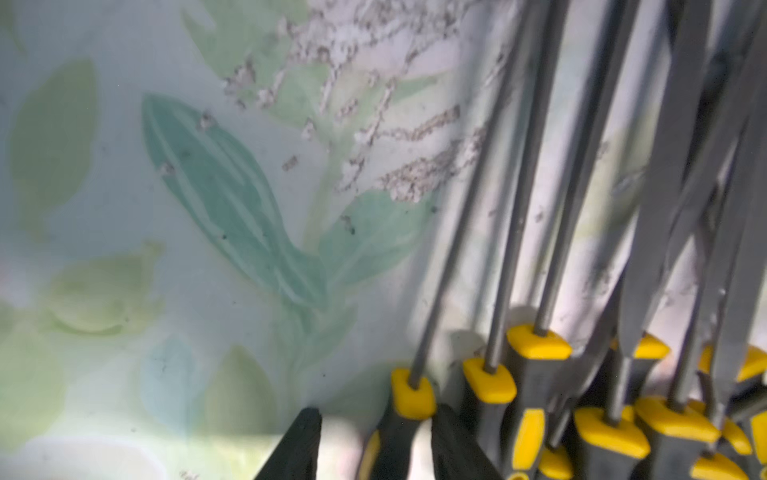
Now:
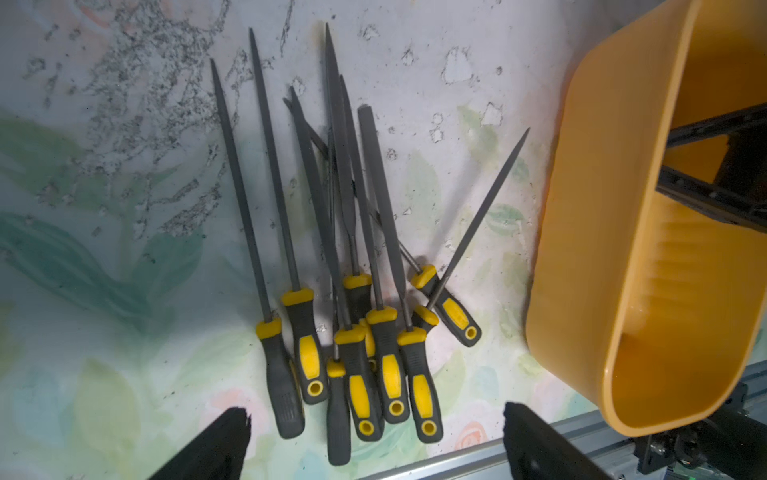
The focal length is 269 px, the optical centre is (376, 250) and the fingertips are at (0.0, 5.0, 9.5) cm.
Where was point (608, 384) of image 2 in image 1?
out of view
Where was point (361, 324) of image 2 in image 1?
[627, 418]
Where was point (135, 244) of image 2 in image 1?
[336, 197]
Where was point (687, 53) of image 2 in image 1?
out of view
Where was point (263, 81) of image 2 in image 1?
out of view
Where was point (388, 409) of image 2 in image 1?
out of view
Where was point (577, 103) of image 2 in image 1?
out of view
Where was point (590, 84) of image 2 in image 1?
out of view
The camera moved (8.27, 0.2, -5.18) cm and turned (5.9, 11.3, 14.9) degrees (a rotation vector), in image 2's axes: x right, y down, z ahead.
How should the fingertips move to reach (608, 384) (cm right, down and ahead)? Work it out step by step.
Same point in image 1: out of view, so can't triangulate
Estimated depth ≈ 14.1 cm
Right of the camera ≈ 12.2 cm
Down from the camera ≈ 6.5 cm
From the fingertips = (right, down, depth) - fingertips = (12.2, 6.5, 14.1) - (0.0, 5.0, 9.5) = (12.2, 1.5, 4.6) cm
Between the fingers? no
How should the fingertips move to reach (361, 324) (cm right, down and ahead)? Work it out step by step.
Same point in image 1: (627, 418)
Lens distortion: small
With the camera's turn undone = (627, 418) rotated by (-5.9, -11.3, -14.9) degrees = (585, 370)
Parallax in x = 585 - 361 = 224 px
Pixels from centre = 585 - 376 = 209 px
Depth = (focal length * move right - pixels from centre * move ahead) / parallax = (269 * 8.27 - 209 * (-5.18)) / 224 = (2224.63 - (-1082.62)) / 224 = 3307.25 / 224 = 14.8 cm
Right of the camera ≈ -0.8 cm
Down from the camera ≈ 3.8 cm
From the fingertips = (right, down, depth) - fingertips = (-0.8, 3.8, 14.8) - (0.0, 5.0, 9.5) = (-0.8, -1.2, 5.3) cm
Between the fingers? no
